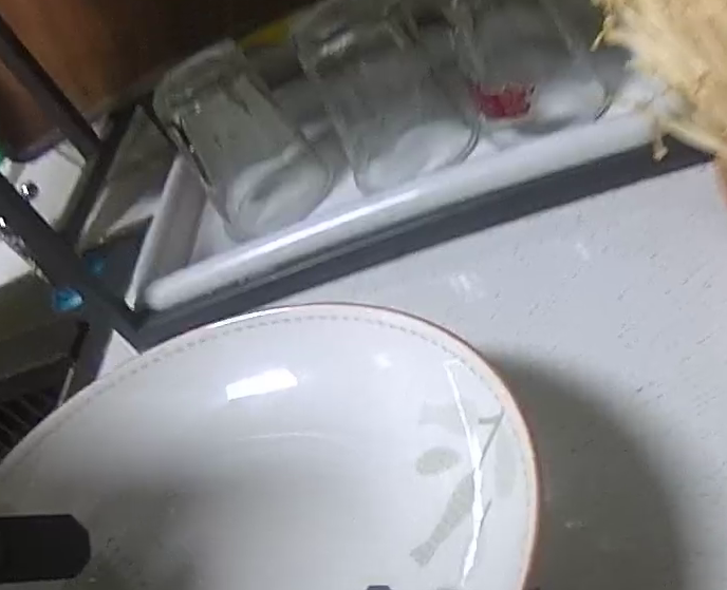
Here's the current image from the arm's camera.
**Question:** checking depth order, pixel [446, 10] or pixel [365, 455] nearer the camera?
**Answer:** Pixel [365, 455]

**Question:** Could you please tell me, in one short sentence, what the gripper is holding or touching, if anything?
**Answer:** A dark tip at the left edge, which may be part of the gripper, overlaps the dish in view, but it isn't clear whether it is touching or holding anything.

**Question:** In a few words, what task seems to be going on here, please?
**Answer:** Possibly handling or tidying dishes.

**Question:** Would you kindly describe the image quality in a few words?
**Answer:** Somewhat blurry, with bright glare reflections.

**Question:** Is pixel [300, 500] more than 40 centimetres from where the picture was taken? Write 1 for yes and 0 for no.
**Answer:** 0

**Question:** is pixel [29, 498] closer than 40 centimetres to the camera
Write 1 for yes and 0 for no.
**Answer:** 1

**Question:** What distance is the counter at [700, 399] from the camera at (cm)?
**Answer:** 23.2 centimetres

